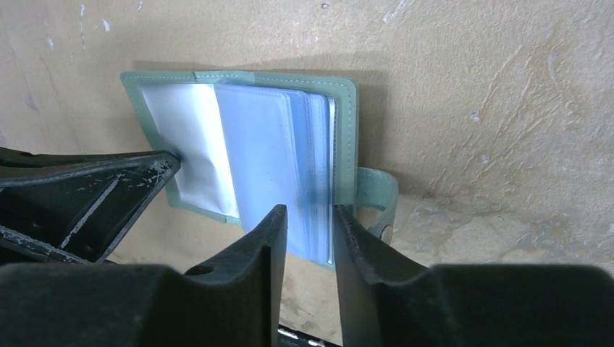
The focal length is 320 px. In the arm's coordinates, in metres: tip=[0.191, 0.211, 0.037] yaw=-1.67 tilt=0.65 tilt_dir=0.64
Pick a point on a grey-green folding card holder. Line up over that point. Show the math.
Grey-green folding card holder: at (365, 188)
Where the gripper would land: (317, 202)
Error right in the picture: about 0.020 m
Error up in the picture: about 0.007 m
Picture right, in the arm's axes = (cos(yaw), sin(yaw)) = (cos(-1.67), sin(-1.67)) = (-0.099, -0.995)
Picture up, in the arm's axes = (-sin(yaw), cos(yaw)) = (0.995, -0.099)
Move = error right * picture right + error up * picture up = 0.020 * (-0.099, -0.995) + 0.007 * (0.995, -0.099) = (0.005, -0.021) m
New position = tip + move = (0.191, 0.211) + (0.005, -0.021) = (0.196, 0.190) m
Length of the move = sqrt(0.005^2 + (-0.021)^2) = 0.022 m
Lined up already (within 0.02 m)? 0.022 >= 0.02, so no
